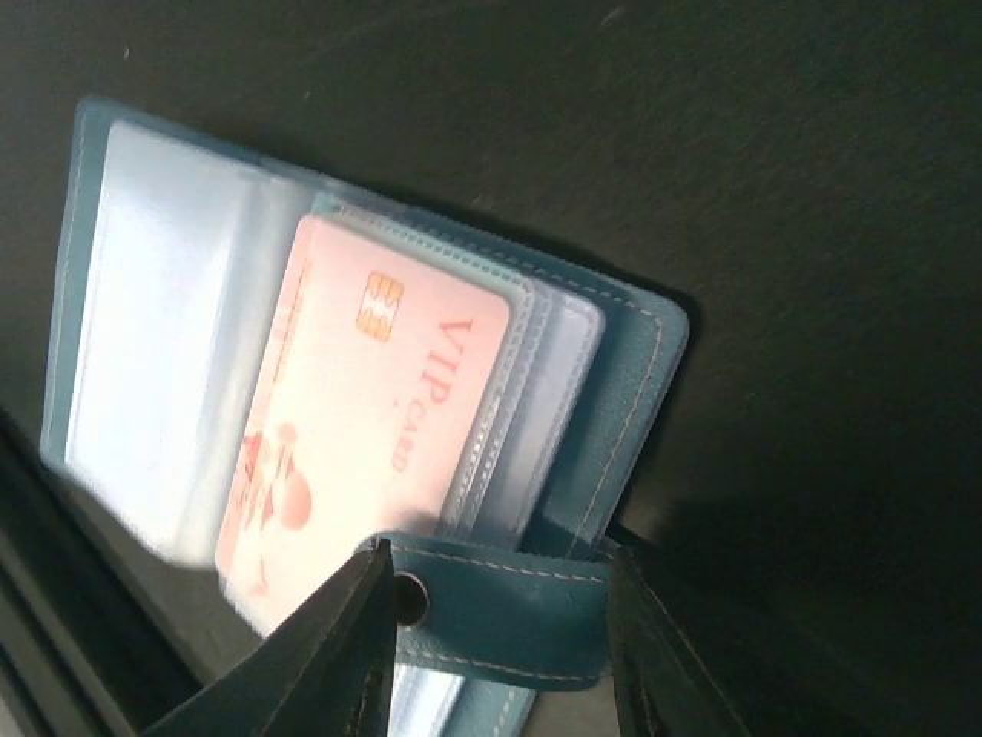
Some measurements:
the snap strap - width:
21mm
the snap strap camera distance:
95mm
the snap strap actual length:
33mm
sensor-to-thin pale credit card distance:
109mm
